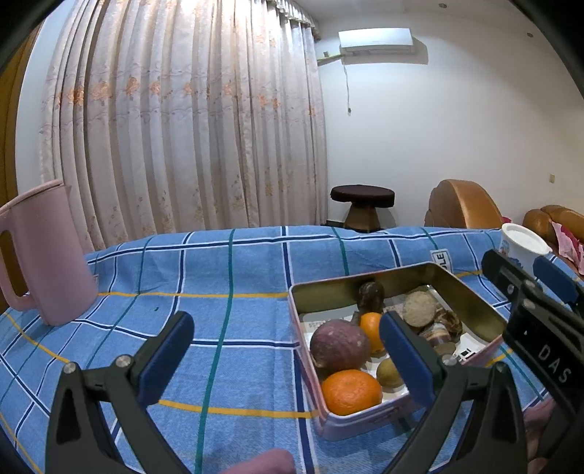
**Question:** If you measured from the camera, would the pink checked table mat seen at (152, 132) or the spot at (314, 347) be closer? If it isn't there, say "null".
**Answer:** null

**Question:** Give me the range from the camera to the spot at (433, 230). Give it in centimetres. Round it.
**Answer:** Its depth is about 31 cm.

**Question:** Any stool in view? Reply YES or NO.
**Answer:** YES

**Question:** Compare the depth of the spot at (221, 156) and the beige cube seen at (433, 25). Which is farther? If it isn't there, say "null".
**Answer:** null

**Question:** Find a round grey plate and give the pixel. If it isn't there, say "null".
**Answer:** null

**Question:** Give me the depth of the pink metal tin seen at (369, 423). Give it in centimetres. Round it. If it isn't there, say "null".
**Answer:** The pink metal tin seen at (369, 423) sits about 11 cm away.

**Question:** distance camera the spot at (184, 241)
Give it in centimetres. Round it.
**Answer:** I'd say 33 cm.

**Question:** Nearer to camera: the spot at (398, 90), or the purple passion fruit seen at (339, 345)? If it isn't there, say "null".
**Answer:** The purple passion fruit seen at (339, 345) is in front.

